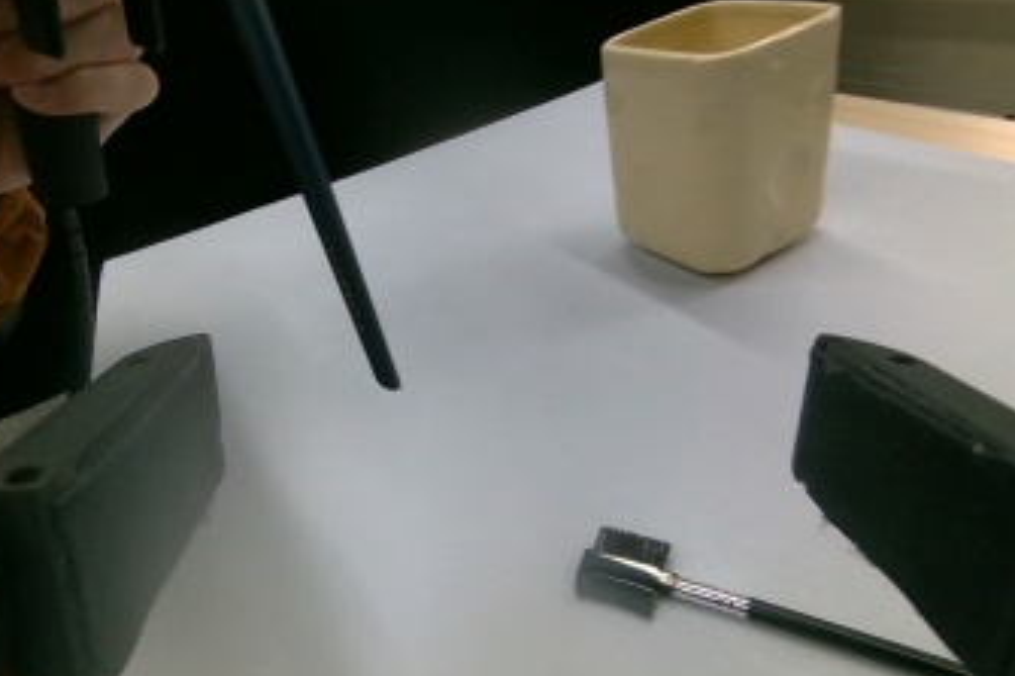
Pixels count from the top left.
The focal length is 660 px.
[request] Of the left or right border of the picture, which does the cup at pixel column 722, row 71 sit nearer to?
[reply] Right
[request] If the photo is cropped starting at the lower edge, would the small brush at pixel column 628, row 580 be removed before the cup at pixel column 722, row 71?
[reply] Yes
